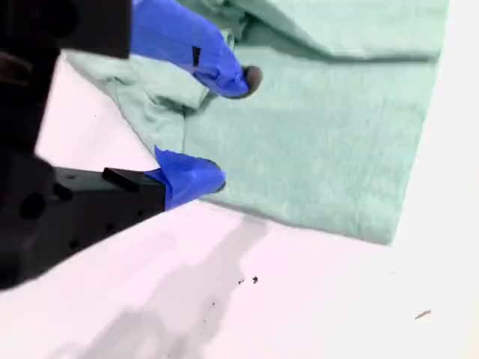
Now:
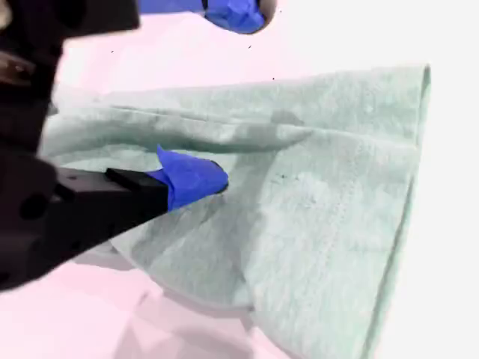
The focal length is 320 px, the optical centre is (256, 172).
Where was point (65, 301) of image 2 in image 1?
[120, 138]
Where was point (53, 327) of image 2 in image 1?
[105, 155]
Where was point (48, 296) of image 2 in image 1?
[101, 133]
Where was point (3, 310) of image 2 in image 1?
[49, 138]
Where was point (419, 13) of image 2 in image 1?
out of view
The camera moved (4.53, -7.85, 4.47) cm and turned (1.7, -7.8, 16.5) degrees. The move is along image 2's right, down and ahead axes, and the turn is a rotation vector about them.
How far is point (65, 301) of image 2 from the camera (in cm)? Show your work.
Same point in image 1: (120, 138)
Lens distortion: too large to triangulate
Estimated depth ≈ 19.3 cm
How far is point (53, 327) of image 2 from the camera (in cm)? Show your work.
Same point in image 1: (105, 155)
Lens distortion: too large to triangulate
Estimated depth ≈ 18.9 cm
